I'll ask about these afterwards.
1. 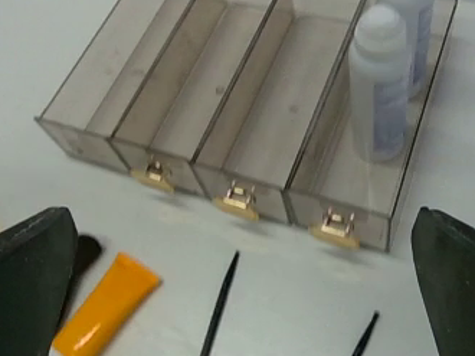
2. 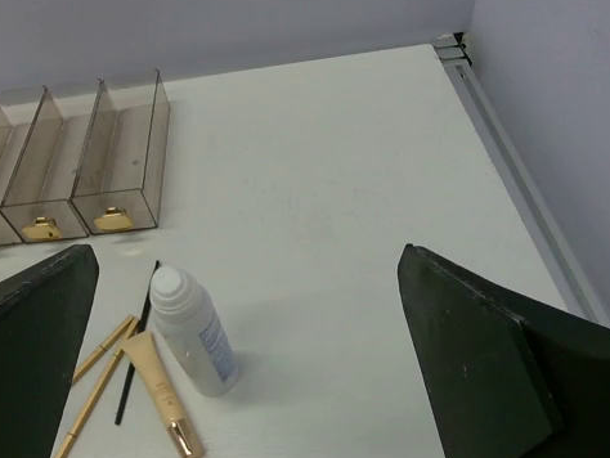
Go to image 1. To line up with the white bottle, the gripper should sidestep right.
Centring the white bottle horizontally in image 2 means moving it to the right.
